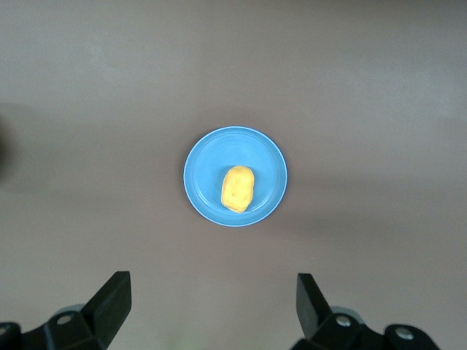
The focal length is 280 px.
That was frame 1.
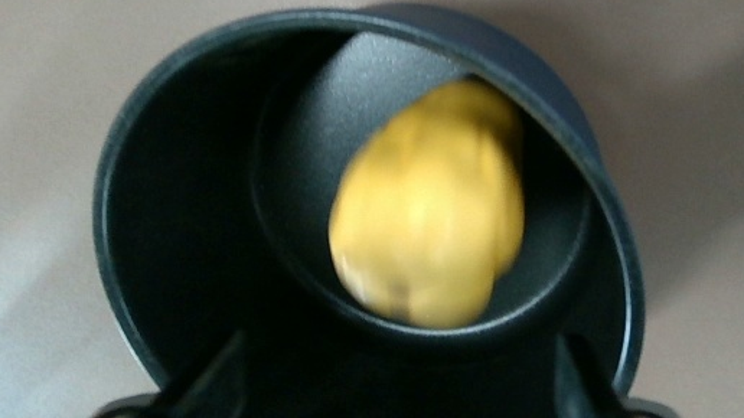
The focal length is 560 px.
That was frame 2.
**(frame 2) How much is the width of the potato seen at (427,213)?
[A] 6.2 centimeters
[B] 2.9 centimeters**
A

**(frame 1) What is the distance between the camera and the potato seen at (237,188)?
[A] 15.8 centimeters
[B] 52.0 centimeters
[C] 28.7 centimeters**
B

